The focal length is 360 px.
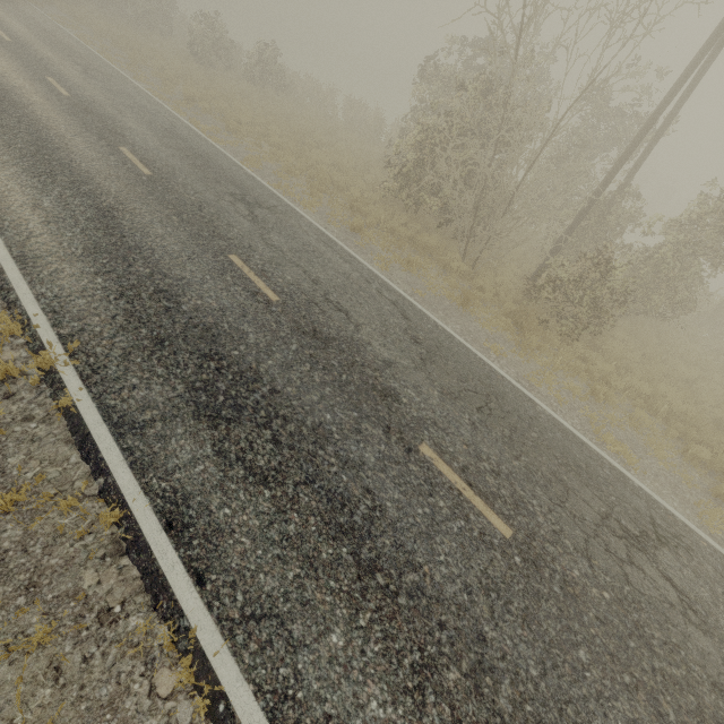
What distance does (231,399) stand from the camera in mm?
5371

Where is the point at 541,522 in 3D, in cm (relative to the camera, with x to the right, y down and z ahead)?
(274, 244, 553)

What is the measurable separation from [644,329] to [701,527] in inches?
367

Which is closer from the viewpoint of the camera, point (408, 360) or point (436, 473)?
point (436, 473)

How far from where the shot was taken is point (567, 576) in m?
4.99

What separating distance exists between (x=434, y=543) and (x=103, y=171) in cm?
1112

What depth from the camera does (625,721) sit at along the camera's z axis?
3947mm

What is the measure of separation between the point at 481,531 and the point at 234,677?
11.1 ft

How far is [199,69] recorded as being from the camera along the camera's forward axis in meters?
22.0

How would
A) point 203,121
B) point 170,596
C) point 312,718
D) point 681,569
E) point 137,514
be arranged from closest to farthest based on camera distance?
point 312,718 < point 170,596 < point 137,514 < point 681,569 < point 203,121

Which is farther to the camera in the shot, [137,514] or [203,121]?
[203,121]

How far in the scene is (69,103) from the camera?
11.4 meters

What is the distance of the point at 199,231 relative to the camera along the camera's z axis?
8406mm

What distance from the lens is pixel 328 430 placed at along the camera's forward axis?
5.50 meters

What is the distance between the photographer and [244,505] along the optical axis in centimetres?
437

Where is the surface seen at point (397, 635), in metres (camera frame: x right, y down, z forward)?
(0.38, 2.93, 3.88)

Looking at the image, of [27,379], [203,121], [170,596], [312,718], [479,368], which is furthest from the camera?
[203,121]

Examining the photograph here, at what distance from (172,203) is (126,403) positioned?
626cm

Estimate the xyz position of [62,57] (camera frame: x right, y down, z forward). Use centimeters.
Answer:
(-1218, -1241, 1473)

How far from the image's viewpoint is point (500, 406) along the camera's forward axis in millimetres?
7367

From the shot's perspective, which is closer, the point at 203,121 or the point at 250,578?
the point at 250,578

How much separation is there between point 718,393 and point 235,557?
14650 mm

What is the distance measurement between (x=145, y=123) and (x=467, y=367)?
13.4 metres
